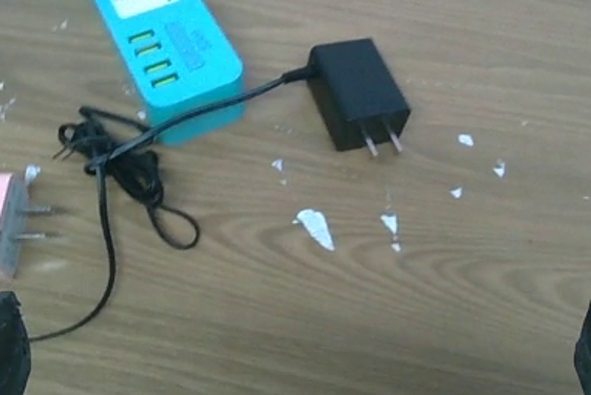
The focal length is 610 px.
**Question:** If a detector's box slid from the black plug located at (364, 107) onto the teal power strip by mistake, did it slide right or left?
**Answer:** left

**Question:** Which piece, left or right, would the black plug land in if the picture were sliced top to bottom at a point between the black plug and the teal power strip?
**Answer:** right

